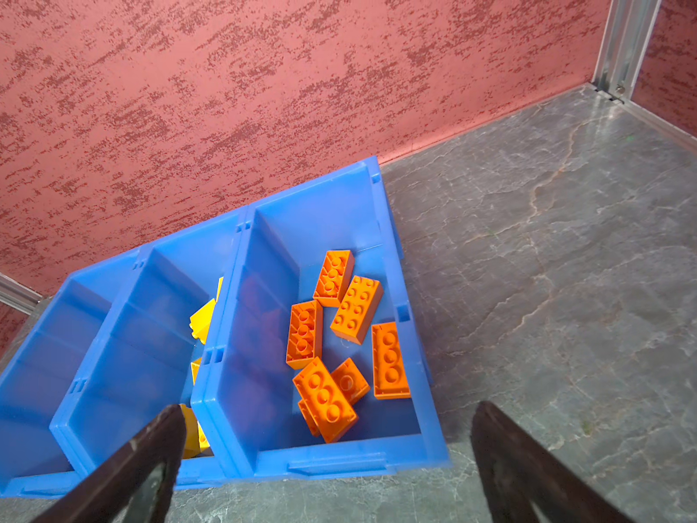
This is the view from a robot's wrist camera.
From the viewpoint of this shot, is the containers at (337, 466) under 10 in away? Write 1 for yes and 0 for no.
1
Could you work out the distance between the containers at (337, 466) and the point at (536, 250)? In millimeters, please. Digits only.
261
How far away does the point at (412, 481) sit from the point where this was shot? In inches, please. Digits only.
9.2
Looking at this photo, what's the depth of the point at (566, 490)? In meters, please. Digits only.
0.065
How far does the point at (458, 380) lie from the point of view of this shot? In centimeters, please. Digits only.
26.4
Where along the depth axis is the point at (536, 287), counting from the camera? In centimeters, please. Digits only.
28.7
